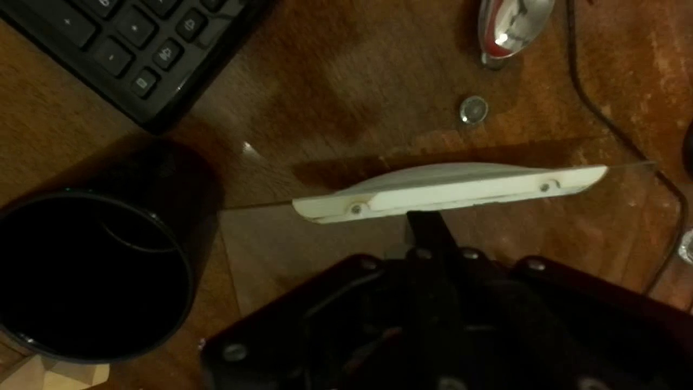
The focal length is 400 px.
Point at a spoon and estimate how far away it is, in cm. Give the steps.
Position in the image: (519, 25)
Opposite edges: (477, 34), (539, 34)
Size in pixels = 539 - 477 = 62 px
Physical size ≈ 3.9 cm
Distance = focal length · physical size / size in pixels = 400 · 3.9 / 62 = 25.2 cm
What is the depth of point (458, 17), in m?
0.238
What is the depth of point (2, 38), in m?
0.204
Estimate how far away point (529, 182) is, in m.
0.243
